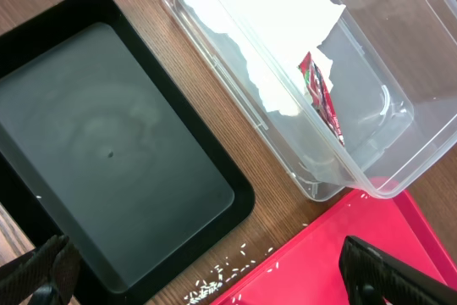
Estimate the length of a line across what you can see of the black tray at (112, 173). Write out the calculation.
Real size ≈ 28.3 cm
Edges: (4, 34), (181, 270)
Apparent size = √((181 - 4)² + (270 - 34)²) = 295 px
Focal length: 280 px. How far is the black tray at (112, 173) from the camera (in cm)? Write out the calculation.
Depth = focal length · real size / apparent size = 280 · 28.3 / 295 = 26.9 cm
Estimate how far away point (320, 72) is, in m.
0.280
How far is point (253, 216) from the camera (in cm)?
31.4
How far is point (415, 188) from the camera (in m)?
0.358
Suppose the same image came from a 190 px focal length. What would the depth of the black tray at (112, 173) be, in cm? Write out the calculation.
Depth = focal length · real size / apparent size = 190 · 28.3 / 295 = 18.2 cm
